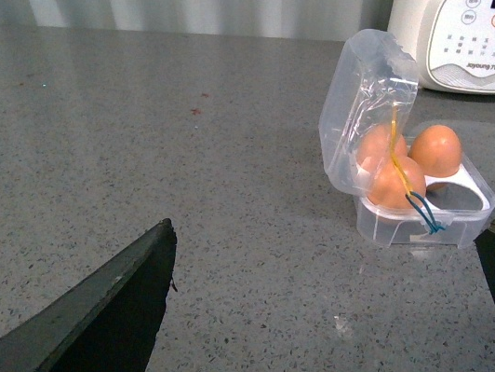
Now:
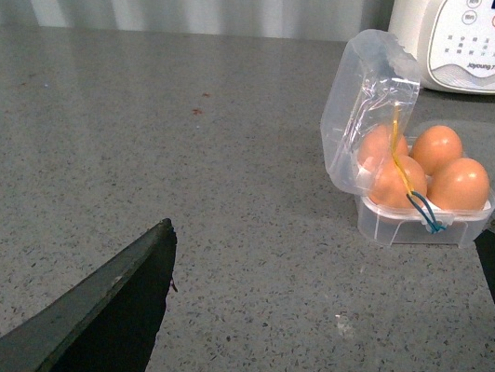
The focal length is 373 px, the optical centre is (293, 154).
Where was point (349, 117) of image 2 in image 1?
[347, 117]
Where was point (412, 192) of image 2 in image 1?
[411, 192]
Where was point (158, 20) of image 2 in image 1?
[157, 20]
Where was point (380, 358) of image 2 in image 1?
[379, 360]
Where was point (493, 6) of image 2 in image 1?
[492, 6]
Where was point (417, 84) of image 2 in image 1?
[415, 84]
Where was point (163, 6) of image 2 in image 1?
[162, 6]
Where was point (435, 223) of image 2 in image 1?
[435, 223]
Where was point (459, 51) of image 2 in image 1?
[458, 51]
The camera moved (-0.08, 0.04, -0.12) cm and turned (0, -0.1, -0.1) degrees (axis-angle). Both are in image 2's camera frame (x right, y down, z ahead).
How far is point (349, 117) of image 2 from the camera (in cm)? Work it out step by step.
Same point in image 1: (347, 117)
Lens distortion: small
Corrected for the turn = (347, 117) rotated by (0, 0.1, 0.1) degrees = (348, 117)
Disparity in x = 348 - 349 = -1 px, too small to triangulate
Estimated depth: about 21.7 cm
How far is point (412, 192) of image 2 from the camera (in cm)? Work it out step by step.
Same point in image 1: (411, 192)
Lens distortion: small
Corrected for the turn = (411, 192) rotated by (0, 0.1, 0.1) degrees = (412, 192)
Disparity in x = 412 - 412 = 0 px, too small to triangulate
Estimated depth: about 23.7 cm
